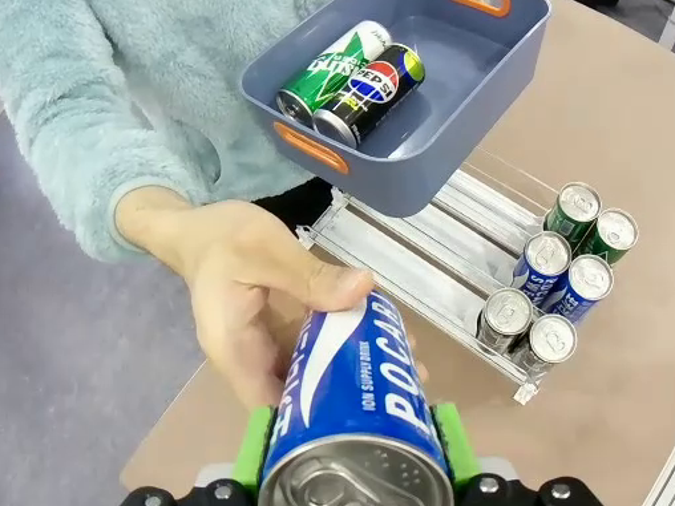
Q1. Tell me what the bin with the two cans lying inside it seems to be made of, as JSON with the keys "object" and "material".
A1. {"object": "bin", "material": "plastic"}

Q2. Which is further off, the point at (405, 295) or the blue can at (343, 377)? Reply in plain English.
A2. the point at (405, 295)

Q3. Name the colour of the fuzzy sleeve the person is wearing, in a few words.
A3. Pale blue-green

Q4. Work out how far the point at (607, 264) is from the camera's viewpoint. Use cm. Reply in plain English.
A4. I'd estimate 49 cm.

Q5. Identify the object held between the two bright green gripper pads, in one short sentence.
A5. It is a can of Pocari Sweat, an ion supply drink.

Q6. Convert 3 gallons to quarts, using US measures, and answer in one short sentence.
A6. Three US gallons is 12 quarts.

